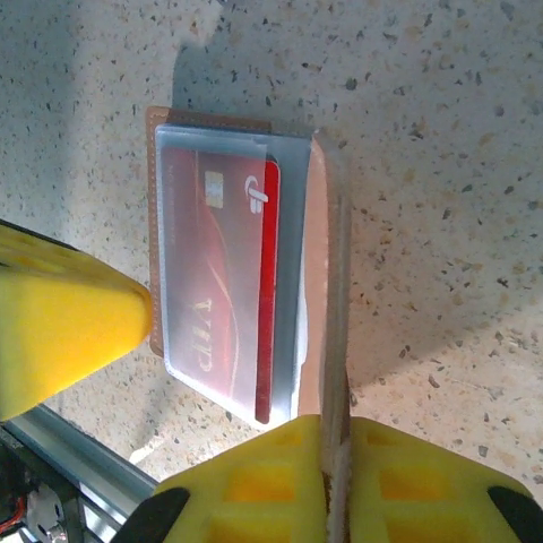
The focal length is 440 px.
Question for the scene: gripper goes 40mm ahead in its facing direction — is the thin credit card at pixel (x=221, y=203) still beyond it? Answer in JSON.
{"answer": true}

